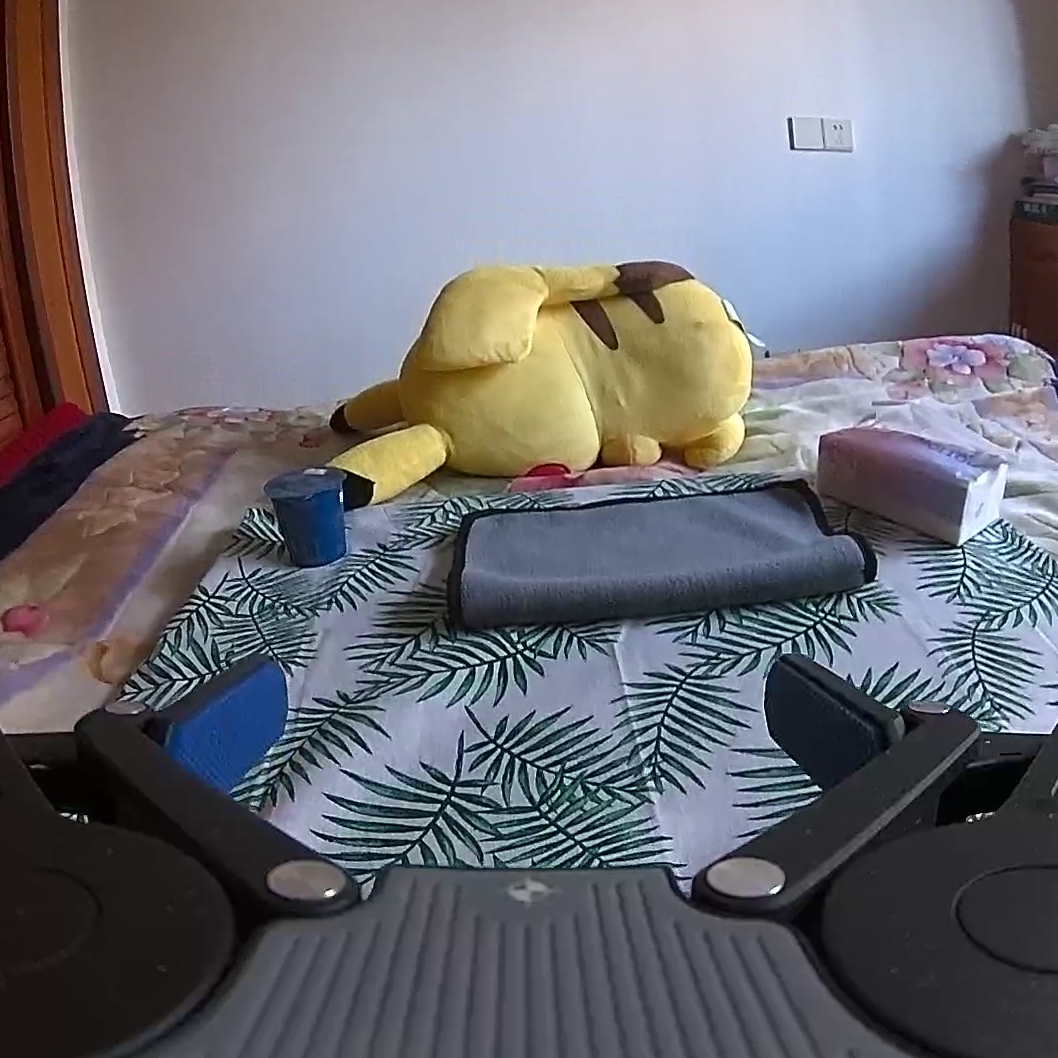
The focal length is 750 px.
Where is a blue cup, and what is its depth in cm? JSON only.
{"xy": [304, 497], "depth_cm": 53.0}
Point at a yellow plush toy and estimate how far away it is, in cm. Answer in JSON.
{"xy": [526, 367], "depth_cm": 70.9}
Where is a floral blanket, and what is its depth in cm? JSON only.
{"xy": [76, 606], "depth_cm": 50.5}
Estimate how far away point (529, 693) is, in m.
0.391
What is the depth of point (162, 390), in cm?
173.6
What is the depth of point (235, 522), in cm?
66.3
